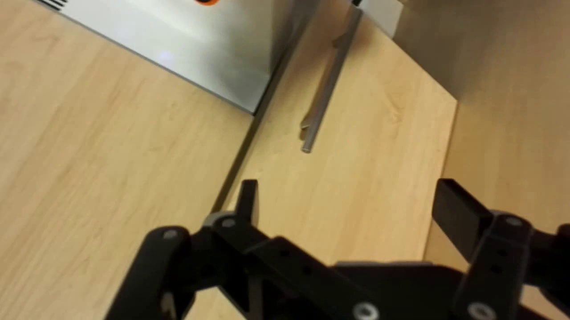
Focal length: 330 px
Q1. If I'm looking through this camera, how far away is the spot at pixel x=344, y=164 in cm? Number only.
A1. 45.5

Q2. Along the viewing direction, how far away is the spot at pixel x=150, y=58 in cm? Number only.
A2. 39.1

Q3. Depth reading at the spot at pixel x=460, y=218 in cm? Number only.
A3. 13.7

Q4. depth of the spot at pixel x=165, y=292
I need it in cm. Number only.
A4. 8.4

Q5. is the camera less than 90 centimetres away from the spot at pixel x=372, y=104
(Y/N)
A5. Y

